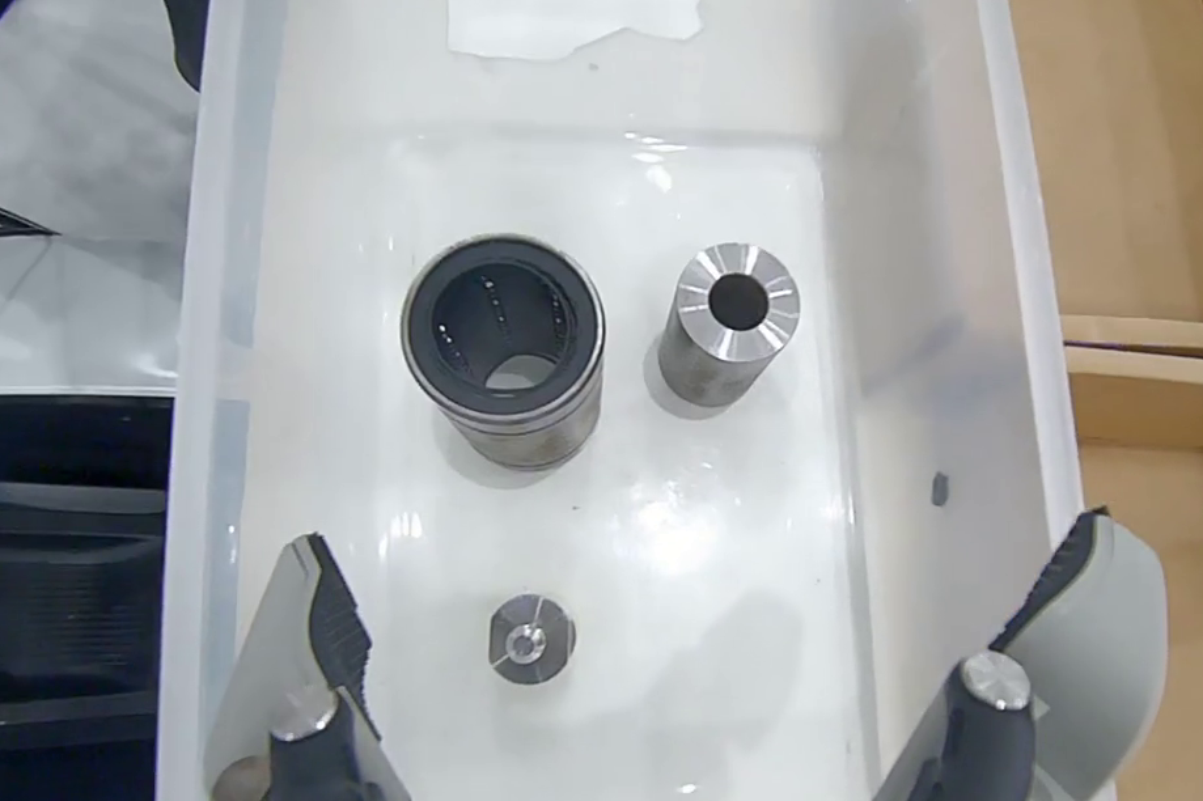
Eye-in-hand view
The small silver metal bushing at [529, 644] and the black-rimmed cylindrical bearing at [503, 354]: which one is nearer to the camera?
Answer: The small silver metal bushing
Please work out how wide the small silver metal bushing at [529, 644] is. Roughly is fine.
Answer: 1 inch
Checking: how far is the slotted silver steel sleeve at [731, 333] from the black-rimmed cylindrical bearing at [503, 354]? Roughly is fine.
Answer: 3 inches
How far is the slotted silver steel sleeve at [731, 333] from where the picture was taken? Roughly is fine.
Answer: 7 inches
